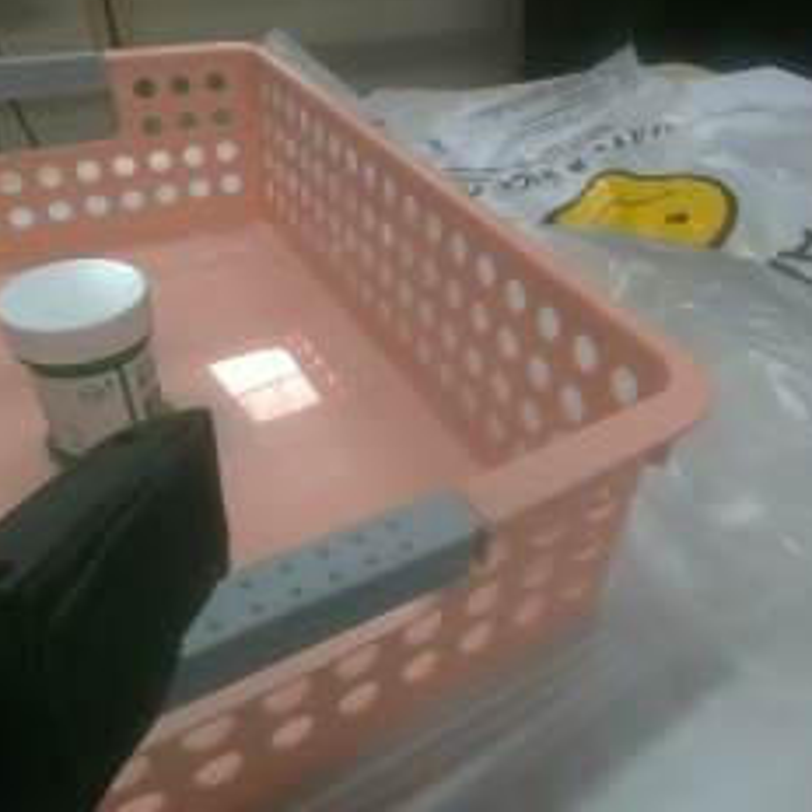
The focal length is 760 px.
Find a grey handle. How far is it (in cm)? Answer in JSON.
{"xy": [323, 579], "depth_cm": 11.4}
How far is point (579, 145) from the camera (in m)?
0.465
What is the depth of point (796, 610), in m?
0.217
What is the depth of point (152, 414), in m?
0.239
